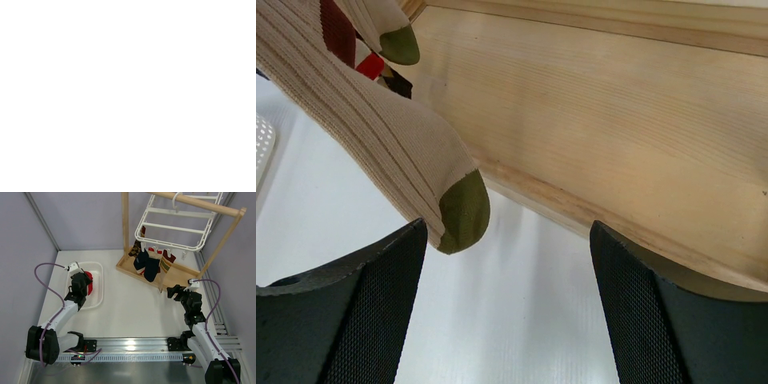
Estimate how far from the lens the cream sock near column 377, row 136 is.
0.154 metres
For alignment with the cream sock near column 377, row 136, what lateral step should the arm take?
left by 0.064 metres
